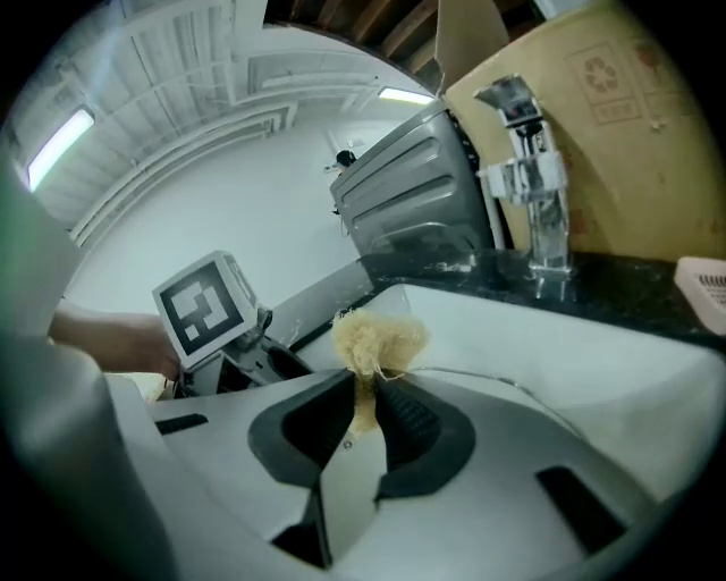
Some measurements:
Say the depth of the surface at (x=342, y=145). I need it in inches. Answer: 76.4in
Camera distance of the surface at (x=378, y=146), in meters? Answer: 0.378m
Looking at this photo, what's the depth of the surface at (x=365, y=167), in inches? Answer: 17.5in
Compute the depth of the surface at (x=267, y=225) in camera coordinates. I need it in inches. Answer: 69.7in
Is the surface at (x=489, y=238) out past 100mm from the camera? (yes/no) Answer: Yes
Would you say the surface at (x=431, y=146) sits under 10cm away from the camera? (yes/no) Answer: No
